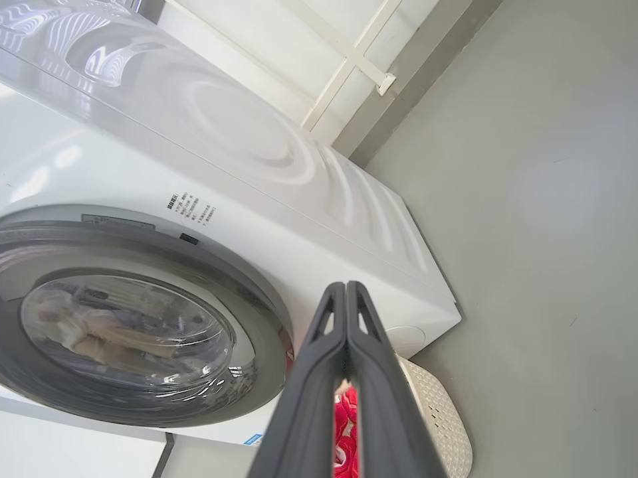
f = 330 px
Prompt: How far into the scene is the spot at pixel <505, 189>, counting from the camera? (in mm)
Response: approx. 662 mm

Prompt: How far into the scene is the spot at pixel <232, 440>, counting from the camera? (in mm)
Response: approx. 755 mm

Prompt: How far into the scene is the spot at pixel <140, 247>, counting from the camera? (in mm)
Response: approx. 379 mm

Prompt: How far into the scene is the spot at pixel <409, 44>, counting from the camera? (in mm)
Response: approx. 1279 mm

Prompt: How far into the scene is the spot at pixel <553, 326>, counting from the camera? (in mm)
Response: approx. 459 mm

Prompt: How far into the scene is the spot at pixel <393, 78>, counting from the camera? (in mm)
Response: approx. 1239 mm

